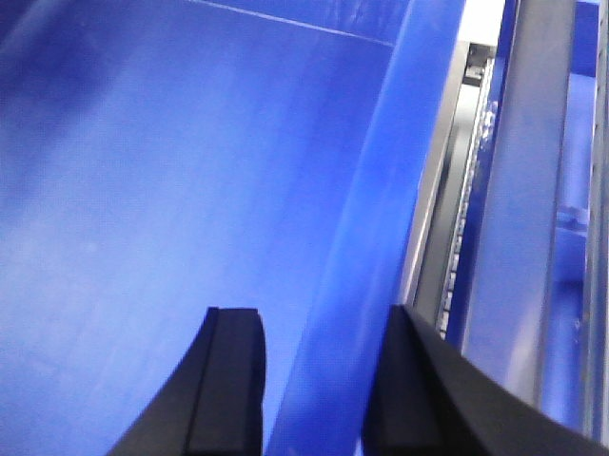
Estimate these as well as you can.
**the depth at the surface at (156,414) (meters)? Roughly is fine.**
0.07 m.

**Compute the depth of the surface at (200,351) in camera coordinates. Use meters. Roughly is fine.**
0.09 m.

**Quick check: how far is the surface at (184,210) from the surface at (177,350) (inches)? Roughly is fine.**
3 in.

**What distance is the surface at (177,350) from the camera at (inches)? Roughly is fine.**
10 in.

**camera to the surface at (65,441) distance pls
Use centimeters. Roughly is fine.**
23 cm.

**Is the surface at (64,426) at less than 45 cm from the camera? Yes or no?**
Yes.

